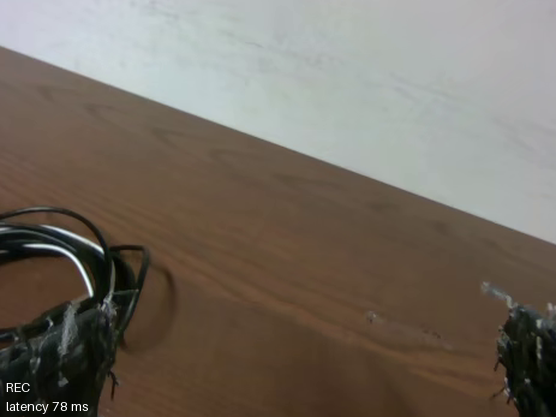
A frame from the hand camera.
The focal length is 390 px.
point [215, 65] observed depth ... 24.1 in.
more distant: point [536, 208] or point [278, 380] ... Point [536, 208].
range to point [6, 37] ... 28.0 in.
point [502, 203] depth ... 22.3 in.
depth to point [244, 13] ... 22.2 in.
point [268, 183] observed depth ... 20.3 in.
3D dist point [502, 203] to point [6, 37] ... 34.7 in.
